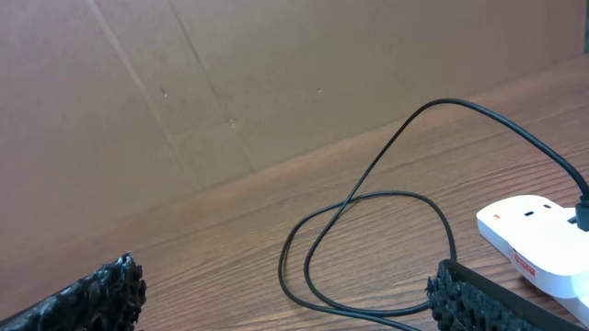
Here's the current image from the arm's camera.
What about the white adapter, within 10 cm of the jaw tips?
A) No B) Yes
A) No
